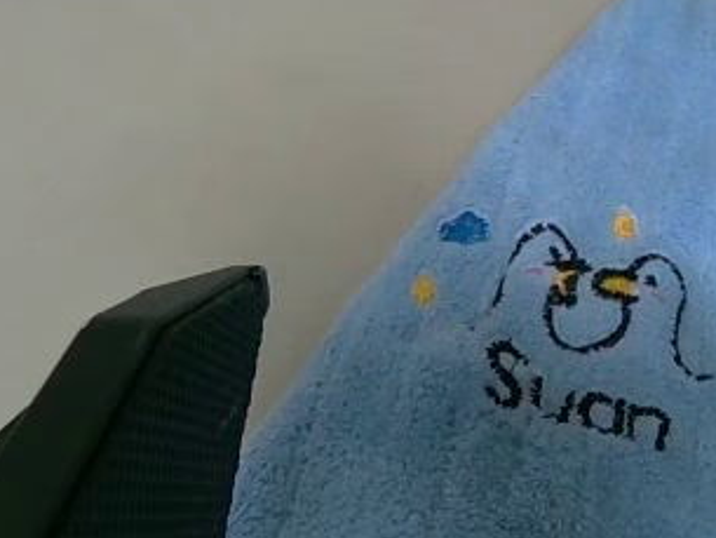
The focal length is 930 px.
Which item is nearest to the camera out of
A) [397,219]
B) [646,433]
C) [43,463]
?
[43,463]

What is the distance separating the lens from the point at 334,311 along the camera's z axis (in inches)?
7.28

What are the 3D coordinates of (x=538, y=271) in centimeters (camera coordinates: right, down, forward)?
(3.6, 0.0, 18.3)

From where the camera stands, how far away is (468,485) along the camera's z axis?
157mm

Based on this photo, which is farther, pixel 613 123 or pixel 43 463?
pixel 613 123

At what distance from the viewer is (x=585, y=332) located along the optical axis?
0.176m

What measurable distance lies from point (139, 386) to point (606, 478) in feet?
0.353

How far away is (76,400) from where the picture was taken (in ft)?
0.240

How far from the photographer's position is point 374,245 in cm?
19.3

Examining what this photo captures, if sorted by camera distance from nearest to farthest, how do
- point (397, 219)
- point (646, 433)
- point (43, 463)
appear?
point (43, 463), point (646, 433), point (397, 219)

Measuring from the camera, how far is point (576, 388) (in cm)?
16.9

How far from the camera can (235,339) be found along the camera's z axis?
0.099 meters

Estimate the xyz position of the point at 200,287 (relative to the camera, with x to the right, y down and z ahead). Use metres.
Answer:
(-0.015, 0.002, 0.096)

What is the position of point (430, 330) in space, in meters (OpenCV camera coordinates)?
(0.014, 0.011, 0.176)

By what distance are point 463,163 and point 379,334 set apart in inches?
1.95

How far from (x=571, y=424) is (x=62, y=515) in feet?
0.381

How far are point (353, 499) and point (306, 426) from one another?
1.6 centimetres

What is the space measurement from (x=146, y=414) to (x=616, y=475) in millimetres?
107

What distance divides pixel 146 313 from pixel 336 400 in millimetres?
86

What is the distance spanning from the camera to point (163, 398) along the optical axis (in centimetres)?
7.8

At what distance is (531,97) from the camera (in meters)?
0.210
